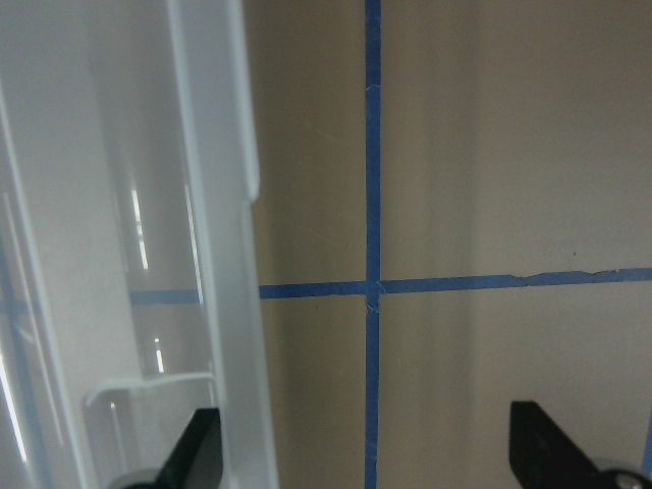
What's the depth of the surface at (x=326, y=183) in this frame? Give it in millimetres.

Approximately 316 millimetres.

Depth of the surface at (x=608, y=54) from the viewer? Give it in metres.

Approximately 0.311 metres.

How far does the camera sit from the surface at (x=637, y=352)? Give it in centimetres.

Approximately 37.2 centimetres.

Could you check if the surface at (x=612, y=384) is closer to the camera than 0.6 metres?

Yes.

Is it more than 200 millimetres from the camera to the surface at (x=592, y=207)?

Yes.

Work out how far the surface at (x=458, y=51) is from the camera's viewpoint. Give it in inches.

Approximately 11.9 inches.

